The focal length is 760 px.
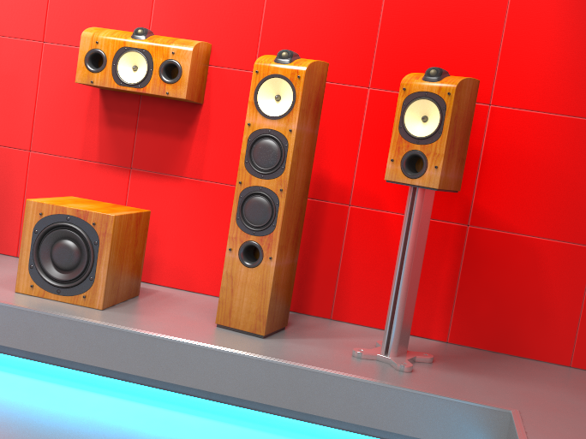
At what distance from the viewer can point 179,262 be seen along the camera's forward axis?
340 cm

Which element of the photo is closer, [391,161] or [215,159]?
[391,161]

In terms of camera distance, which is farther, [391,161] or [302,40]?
[302,40]

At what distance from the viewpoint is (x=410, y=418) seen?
95.8 inches

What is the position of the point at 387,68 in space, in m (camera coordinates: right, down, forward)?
(0.39, -0.63, 3.16)

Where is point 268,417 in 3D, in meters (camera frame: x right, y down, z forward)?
(-0.09, 0.70, 2.69)

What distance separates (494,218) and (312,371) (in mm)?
1107

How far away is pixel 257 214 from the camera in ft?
9.05

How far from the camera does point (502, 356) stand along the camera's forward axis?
309 centimetres

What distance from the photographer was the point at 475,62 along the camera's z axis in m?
3.09

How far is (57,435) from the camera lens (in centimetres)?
227

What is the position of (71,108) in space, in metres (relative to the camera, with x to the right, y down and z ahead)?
(-1.00, -0.51, 3.45)

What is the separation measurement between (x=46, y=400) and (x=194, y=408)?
0.50 meters

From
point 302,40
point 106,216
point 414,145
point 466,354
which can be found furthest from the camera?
point 302,40

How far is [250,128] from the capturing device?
277cm

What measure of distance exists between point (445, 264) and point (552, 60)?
36.4 inches

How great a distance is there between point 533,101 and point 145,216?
5.35ft

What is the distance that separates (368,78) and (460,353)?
1191 millimetres

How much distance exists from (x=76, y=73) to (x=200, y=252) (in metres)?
0.93

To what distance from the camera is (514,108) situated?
307 centimetres

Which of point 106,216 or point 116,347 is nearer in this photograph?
point 116,347

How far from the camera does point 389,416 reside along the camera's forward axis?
96.3 inches

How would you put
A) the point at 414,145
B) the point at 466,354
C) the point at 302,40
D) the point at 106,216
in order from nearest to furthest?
the point at 414,145 < the point at 106,216 < the point at 466,354 < the point at 302,40
